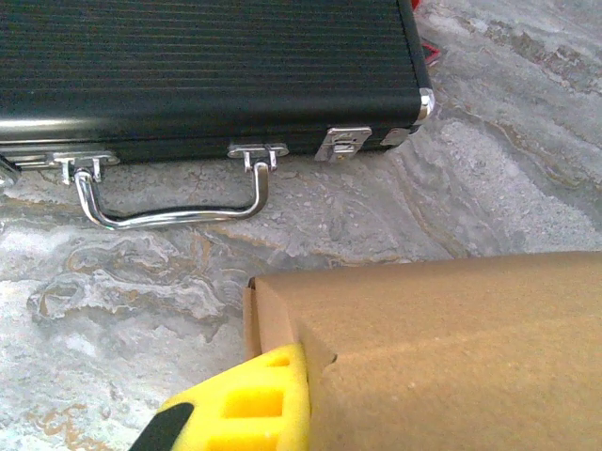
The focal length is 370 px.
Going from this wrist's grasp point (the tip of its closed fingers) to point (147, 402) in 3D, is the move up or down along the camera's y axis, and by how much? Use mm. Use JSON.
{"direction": "down", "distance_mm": 62}

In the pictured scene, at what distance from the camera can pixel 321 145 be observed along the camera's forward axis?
8.72 inches

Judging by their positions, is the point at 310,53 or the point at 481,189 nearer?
the point at 310,53

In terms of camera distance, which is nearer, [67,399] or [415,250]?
[67,399]

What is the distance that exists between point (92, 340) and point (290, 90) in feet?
0.570

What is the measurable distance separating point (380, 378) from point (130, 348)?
0.185 m

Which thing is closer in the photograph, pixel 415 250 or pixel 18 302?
pixel 18 302

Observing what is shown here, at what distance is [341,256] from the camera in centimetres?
24.3

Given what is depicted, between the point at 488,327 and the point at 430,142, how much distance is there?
22.4cm

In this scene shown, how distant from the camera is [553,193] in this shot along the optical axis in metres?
0.292

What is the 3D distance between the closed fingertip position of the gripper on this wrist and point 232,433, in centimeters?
3.8

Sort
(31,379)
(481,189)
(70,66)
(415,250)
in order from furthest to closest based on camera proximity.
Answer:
1. (481,189)
2. (415,250)
3. (31,379)
4. (70,66)

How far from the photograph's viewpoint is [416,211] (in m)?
0.263

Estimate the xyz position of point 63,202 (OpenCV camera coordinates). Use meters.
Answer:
(-0.143, -0.014, 0.216)

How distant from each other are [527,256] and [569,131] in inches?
5.14

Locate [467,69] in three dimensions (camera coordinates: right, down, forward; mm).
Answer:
(134, -130, 304)

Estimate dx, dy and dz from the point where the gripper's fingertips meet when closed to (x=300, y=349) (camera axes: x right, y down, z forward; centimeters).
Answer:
(-0.2, -0.7, -0.9)

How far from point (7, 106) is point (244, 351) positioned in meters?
0.168

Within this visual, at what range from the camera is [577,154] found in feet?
1.008

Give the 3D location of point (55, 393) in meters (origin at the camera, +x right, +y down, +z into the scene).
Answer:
(-0.132, 0.088, 0.193)

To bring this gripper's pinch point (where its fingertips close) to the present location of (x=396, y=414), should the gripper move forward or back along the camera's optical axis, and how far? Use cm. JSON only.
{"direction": "back", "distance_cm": 3.4}

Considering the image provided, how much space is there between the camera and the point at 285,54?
0.196 metres

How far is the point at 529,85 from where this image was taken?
1.032 ft

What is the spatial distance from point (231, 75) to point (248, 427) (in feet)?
0.564

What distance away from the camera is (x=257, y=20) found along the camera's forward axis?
0.198 metres

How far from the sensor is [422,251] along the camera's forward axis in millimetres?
257

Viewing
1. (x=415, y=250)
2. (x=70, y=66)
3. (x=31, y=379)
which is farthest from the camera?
(x=415, y=250)
